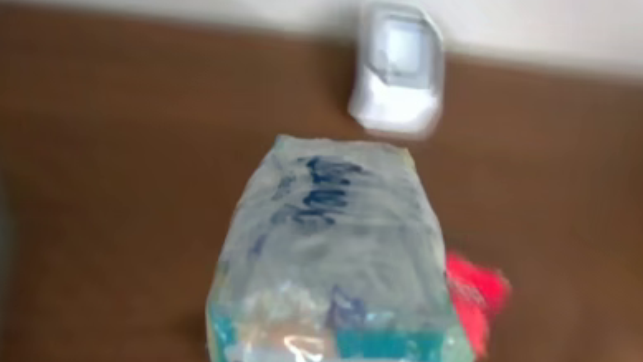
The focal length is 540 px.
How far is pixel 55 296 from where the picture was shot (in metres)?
0.508

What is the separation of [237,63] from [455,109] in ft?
0.952

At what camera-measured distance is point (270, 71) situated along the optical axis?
67.9 centimetres

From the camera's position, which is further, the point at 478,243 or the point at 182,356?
the point at 478,243

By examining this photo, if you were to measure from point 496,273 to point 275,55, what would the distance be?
0.384 meters

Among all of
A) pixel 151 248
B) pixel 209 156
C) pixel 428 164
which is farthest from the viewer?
pixel 428 164

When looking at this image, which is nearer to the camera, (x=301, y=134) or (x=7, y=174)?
(x=7, y=174)

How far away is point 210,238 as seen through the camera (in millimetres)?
567

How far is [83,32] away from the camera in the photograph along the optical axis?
2.111ft

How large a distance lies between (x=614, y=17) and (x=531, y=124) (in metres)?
0.175

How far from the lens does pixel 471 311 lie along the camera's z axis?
53.7 centimetres

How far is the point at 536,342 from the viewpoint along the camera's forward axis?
597mm

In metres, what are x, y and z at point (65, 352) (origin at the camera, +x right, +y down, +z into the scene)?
(-0.235, 0.158, 0.489)

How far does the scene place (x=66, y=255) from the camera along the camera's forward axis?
1.731 feet

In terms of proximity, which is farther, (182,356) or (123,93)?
(123,93)

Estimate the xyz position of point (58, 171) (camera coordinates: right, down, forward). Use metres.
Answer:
(-0.271, -0.010, 0.563)

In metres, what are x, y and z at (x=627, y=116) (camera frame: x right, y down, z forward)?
(0.458, -0.096, 0.792)

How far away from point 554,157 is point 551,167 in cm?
1.8

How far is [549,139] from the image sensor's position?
73.6 centimetres

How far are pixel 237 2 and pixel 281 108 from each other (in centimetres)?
14.0

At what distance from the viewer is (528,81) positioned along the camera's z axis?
774 mm

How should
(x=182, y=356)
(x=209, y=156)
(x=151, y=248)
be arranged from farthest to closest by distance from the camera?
(x=209, y=156)
(x=151, y=248)
(x=182, y=356)

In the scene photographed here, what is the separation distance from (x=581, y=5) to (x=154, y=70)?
0.542 meters
